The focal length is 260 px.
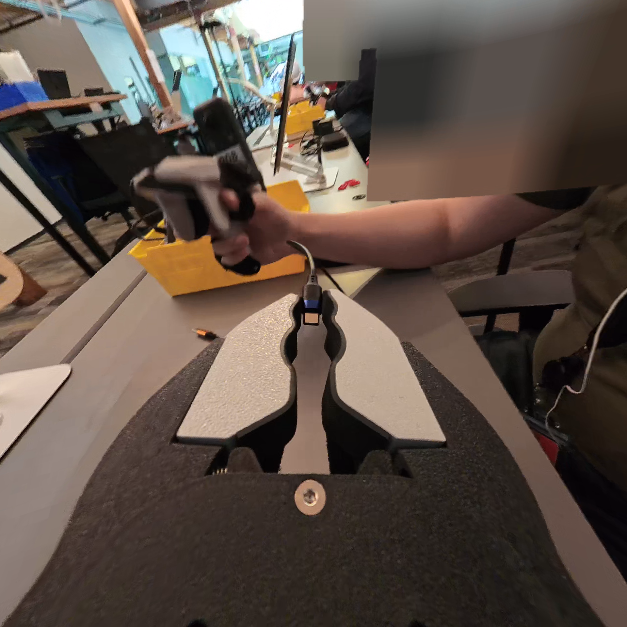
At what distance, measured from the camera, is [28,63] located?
4742mm

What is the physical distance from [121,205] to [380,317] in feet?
9.655

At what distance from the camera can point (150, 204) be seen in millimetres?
1219

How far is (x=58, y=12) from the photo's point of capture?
4386 millimetres

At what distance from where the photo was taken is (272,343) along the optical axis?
0.305 feet

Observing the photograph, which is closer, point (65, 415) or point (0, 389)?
point (65, 415)

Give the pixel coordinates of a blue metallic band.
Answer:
[311,303]

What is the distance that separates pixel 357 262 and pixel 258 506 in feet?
1.167

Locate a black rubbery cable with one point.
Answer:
(304, 251)

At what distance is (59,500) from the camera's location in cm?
25.5

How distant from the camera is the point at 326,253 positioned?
14.22 inches

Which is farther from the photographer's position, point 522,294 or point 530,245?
point 530,245

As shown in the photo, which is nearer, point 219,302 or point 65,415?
point 65,415

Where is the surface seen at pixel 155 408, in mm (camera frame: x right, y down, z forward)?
(-42, 25, 70)

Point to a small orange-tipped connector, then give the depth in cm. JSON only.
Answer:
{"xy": [203, 333], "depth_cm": 38.3}

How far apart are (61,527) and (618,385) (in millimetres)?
524

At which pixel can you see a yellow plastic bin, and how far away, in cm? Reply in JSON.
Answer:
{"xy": [203, 268], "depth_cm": 45.5}

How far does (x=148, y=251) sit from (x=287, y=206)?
0.943 feet

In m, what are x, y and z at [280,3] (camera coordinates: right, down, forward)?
(-0.594, -5.554, 4.712)

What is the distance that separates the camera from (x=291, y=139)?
1717 millimetres

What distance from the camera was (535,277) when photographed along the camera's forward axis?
49.2 centimetres
